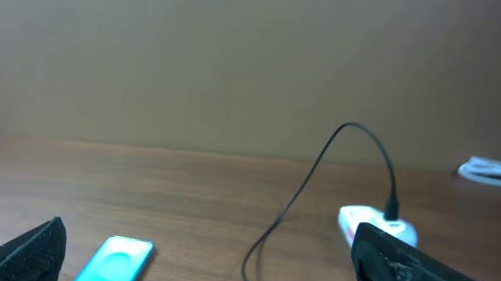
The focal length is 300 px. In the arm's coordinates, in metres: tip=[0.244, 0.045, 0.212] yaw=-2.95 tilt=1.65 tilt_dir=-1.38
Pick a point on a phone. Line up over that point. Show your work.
Phone: at (111, 273)
Where the gripper would land: below the image
Gap right in the image ≈ -0.123 m
Gap up in the image ≈ 0.193 m
Image right, in the arm's axes = (cos(yaw), sin(yaw)) = (cos(-2.95), sin(-2.95)) = (-0.982, -0.190)
Image up, in the arm's axes = (-sin(yaw), cos(yaw)) = (0.190, -0.982)
Move = gap right × image right + gap up × image up = -0.123 × (-0.982, -0.190) + 0.193 × (0.190, -0.982) = (0.157, -0.166) m
Target = tip + move = (0.244, 0.045) + (0.157, -0.166) = (0.401, -0.121) m
Distance to move = √(0.157² + (-0.166)²) = 0.228 m
Lined up to begin with (within 0.02 m)? 0.228 ≥ 0.02, so no
